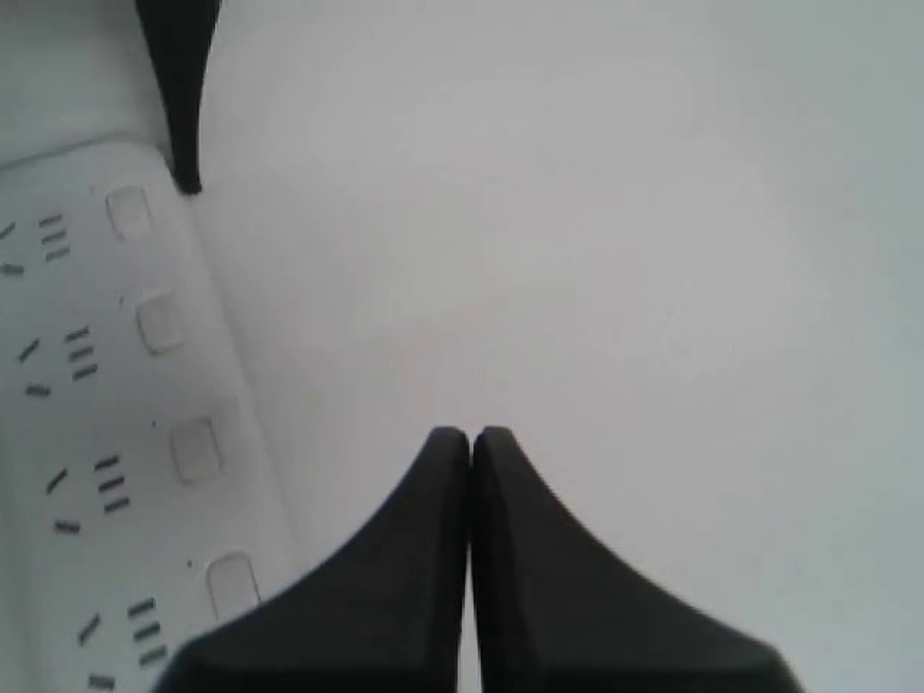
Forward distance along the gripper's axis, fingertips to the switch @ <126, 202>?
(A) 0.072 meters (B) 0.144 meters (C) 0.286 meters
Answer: B
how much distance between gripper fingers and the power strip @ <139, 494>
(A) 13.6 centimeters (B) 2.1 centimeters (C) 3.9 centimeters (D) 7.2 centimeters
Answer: A
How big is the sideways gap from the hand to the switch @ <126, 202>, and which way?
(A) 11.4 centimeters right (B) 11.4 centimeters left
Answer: B
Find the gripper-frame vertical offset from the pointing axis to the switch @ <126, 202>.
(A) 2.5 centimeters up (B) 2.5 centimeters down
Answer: A
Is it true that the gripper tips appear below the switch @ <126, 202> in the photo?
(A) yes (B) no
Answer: A
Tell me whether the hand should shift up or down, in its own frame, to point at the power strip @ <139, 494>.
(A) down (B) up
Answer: A
